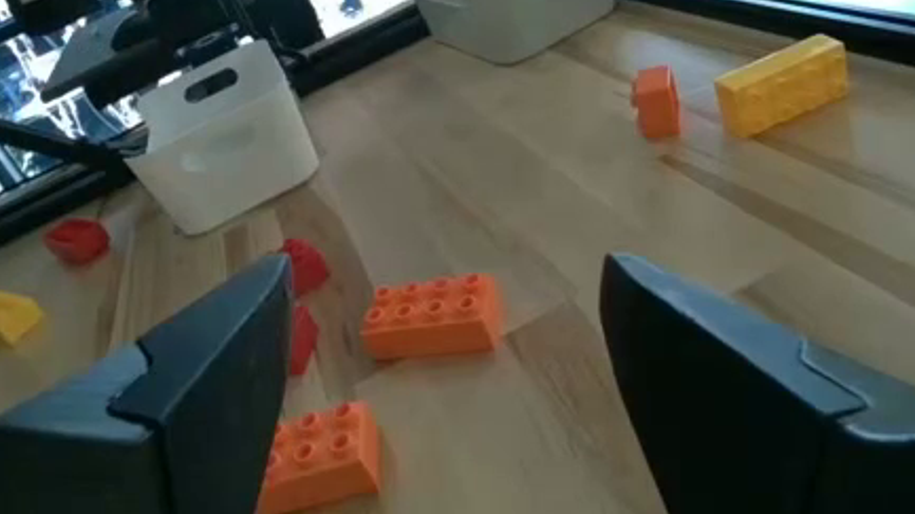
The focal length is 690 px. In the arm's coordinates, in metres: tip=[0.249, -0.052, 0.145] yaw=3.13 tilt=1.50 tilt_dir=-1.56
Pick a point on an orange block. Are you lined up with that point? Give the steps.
Orange block: pixel (322, 470)
Going straight down, the gripper lands: below the picture
Gap right in the picture ≈ -0.093 m
Gap up in the picture ≈ 0.103 m
Picture right, in the arm's axes = (cos(yaw), sin(yaw)) = (cos(3.13), sin(3.13)) = (-1.000, 0.012)
Picture up, in the arm's axes = (-sin(yaw), cos(yaw)) = (-0.012, -1.000)
Move = gap right × picture right + gap up × picture up = -0.093 × (-1.000, 0.012) + 0.103 × (-0.012, -1.000) = (0.092, -0.104) m
Goal = tip + move = (0.249, -0.052) + (0.092, -0.104) = (0.341, -0.156) m
Length of the move = √(0.092² + (-0.104)²) = 0.139 m
Lined up (within 0.02 m)? 0.139 ≥ 0.02, so no
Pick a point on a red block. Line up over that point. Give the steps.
Red block: pixel (307, 261)
Going straight down, the gripper lands: below the picture
Gap right in the picture ≈ -0.117 m
Gap up in the picture ≈ 0.264 m
Picture right, in the arm's axes = (cos(yaw), sin(yaw)) = (cos(3.13), sin(3.13)) = (-1.000, 0.012)
Picture up, in the arm's axes = (-sin(yaw), cos(yaw)) = (-0.012, -1.000)
Move = gap right × picture right + gap up × picture up = -0.117 × (-1.000, 0.012) + 0.264 × (-0.012, -1.000) = (0.114, -0.265) m
Goal = tip + move = (0.249, -0.052) + (0.114, -0.265) = (0.363, -0.317) m
Length of the move = √(0.114² + (-0.265)²) = 0.288 m
Lined up before the move (within 0.02 m)? 0.288 ≥ 0.02, so no
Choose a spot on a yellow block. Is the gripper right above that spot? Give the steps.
Yellow block: pixel (791, 81)
Going straight down, the gripper lands: below the picture
Gap right in the picture ≈ 0.173 m
Gap up in the picture ≈ 0.260 m
Picture right, in the arm's axes = (cos(yaw), sin(yaw)) = (cos(3.13), sin(3.13)) = (-1.000, 0.012)
Picture up, in the arm's axes = (-sin(yaw), cos(yaw)) = (-0.012, -1.000)
Move = gap right × picture right + gap up × picture up = 0.173 × (-1.000, 0.012) + 0.260 × (-0.012, -1.000) = (-0.176, -0.258) m
Goal = tip + move = (0.249, -0.052) + (-0.176, -0.258) = (0.073, -0.310) m
Length of the move = √((-0.176)² + (-0.258)²) = 0.312 m
Lined up (within 0.02 m)? 0.312 ≥ 0.02, so no
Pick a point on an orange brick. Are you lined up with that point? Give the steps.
Orange brick: pixel (656, 102)
Going straight down, the gripper lands: below the picture
Gap right in the picture ≈ 0.111 m
Gap up in the picture ≈ 0.291 m
Picture right, in the arm's axes = (cos(yaw), sin(yaw)) = (cos(3.13), sin(3.13)) = (-1.000, 0.012)
Picture up, in the arm's axes = (-sin(yaw), cos(yaw)) = (-0.012, -1.000)
Move = gap right × picture right + gap up × picture up = 0.111 × (-1.000, 0.012) + 0.291 × (-0.012, -1.000) = (-0.114, -0.290) m
Goal = tip + move = (0.249, -0.052) + (-0.114, -0.290) = (0.135, -0.342) m
Length of the move = √((-0.114)² + (-0.290)²) = 0.312 m
Lined up (within 0.02 m)? 0.312 ≥ 0.02, so no
